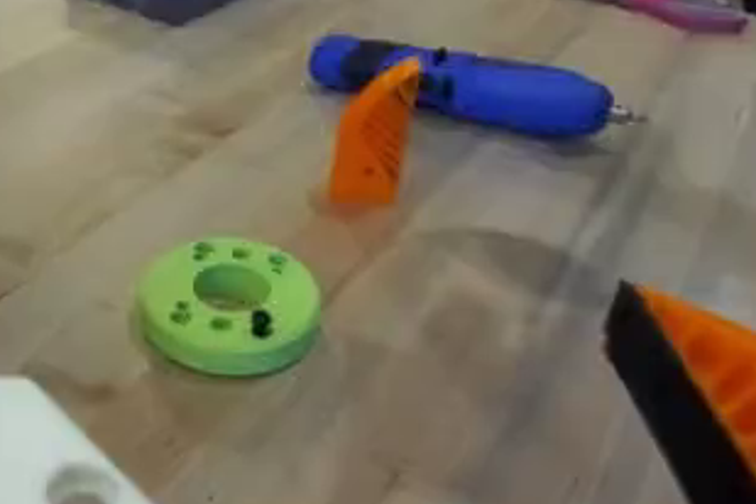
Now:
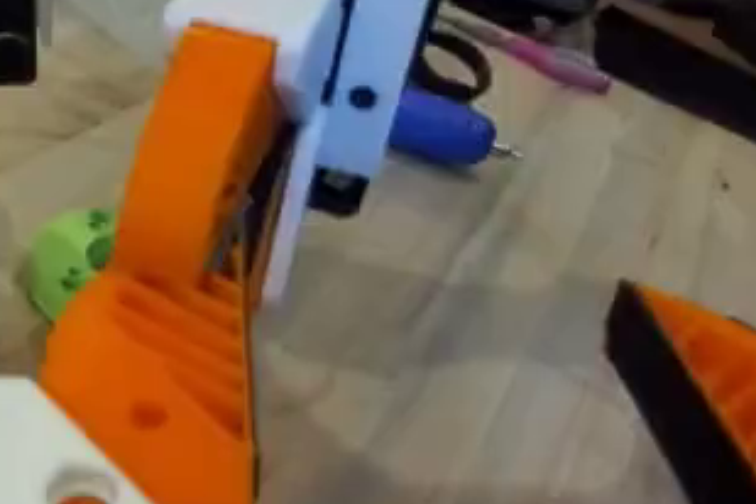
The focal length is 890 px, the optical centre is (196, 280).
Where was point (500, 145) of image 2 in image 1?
[618, 110]
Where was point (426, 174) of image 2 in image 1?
[541, 152]
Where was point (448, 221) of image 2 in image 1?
[570, 198]
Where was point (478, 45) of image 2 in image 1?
[592, 5]
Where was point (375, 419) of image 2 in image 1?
[503, 416]
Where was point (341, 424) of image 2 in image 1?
[467, 425]
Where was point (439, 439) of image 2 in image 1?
[575, 429]
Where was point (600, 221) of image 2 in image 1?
[745, 173]
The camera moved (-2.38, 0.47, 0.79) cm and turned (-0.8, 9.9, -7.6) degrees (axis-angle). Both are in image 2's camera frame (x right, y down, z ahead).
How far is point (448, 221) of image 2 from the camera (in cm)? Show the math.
Match in image 1: (570, 198)
Lens distortion: small
Corrected for the turn = (570, 198) rotated by (0.8, -9.9, 7.6) degrees = (408, 228)
Shift in x = 408 - 448 = -40 px
Pixels from centre = 408 - 196 = 212 px
Depth = (focal length * move right - pixels from centre * move ahead) / shift = (890 * (-2.38) - 212 * 0.79) / (-40) = (-2118.2 - 167.48) / (-40) = -2285.68 / (-40) = 57.1 cm
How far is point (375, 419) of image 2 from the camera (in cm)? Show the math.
Match in image 1: (503, 416)
Lens distortion: small
Corrected for the turn = (503, 416) rotated by (0.8, -9.9, 7.6) degrees = (320, 426)
Shift in x = 320 - 375 = -55 px
Pixels from centre = 320 - 196 = 124 px
Depth = (focal length * move right - pixels from centre * move ahead) / shift = (890 * (-2.38) - 124 * 0.79) / (-55) = (-2118.2 - 97.96) / (-55) = -2216.16 / (-55) = 40.3 cm
